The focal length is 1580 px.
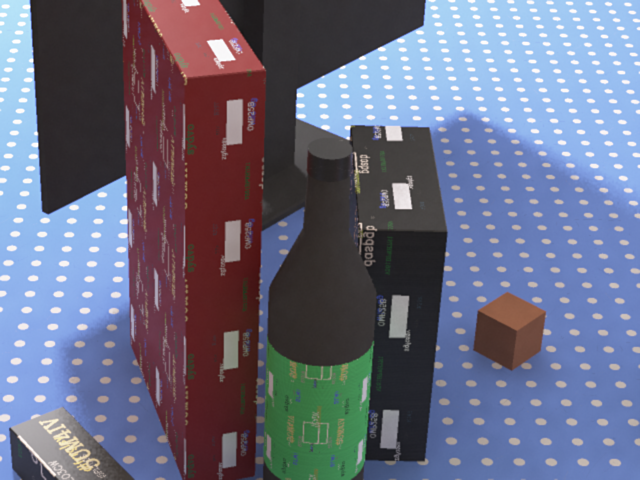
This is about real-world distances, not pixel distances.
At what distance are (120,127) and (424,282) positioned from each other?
0.400m

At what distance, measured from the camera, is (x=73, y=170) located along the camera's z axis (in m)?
1.399

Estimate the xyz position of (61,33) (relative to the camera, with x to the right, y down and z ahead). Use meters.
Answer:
(-0.217, -0.174, 1.324)

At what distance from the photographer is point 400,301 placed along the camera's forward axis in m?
1.161

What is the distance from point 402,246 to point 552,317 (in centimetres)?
33.1

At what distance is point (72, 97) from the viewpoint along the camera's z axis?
4.474 feet

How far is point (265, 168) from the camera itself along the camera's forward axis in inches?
62.49

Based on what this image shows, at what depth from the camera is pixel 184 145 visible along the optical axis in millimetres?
1047

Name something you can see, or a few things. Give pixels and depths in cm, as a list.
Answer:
- bottle [320, 336]: 107.8 cm
- box [400, 279]: 115.1 cm

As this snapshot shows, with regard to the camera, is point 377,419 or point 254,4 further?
point 254,4

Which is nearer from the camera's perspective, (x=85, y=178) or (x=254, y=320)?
(x=254, y=320)

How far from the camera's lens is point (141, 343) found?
4.283ft

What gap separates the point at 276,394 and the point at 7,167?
0.599m

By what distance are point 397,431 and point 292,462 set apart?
117mm

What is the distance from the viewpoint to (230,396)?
116.9cm

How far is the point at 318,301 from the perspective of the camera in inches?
42.14

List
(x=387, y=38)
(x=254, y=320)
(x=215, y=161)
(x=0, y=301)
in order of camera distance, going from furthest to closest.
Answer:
(x=387, y=38)
(x=0, y=301)
(x=254, y=320)
(x=215, y=161)

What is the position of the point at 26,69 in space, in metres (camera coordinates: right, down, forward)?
(-0.337, -0.196, 1.809)
